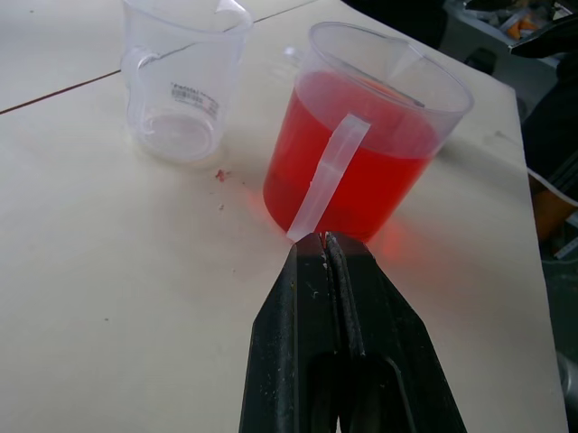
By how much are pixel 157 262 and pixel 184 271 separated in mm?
14

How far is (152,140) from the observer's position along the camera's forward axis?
225 mm

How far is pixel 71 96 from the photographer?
24.3 centimetres

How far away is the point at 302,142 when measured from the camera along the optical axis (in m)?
0.177

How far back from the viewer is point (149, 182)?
0.213 m

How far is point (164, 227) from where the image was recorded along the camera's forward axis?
193mm

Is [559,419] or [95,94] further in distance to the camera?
[95,94]

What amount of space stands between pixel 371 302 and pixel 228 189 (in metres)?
0.177

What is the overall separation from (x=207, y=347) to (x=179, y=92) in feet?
0.462

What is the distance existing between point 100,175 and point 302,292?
0.182 metres

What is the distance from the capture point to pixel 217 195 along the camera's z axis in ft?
0.733

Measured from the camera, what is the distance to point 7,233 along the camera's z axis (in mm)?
162

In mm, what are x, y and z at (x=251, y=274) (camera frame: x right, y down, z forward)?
(-20, 30, 190)

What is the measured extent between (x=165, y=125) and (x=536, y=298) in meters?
0.282

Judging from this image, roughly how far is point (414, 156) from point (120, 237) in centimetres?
15.1

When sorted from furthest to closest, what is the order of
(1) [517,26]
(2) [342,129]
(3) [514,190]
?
(1) [517,26] > (3) [514,190] > (2) [342,129]

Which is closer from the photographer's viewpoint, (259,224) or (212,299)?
(212,299)

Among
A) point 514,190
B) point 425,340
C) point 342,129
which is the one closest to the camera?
point 425,340

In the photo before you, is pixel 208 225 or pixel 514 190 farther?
pixel 514 190

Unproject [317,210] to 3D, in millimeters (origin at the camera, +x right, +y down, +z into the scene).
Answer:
(13, -3, 171)

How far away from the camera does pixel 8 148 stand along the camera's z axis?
0.196 metres

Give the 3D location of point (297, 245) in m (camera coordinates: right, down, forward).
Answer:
(0.002, 0.006, 0.083)

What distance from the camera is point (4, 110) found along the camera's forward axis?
0.705ft
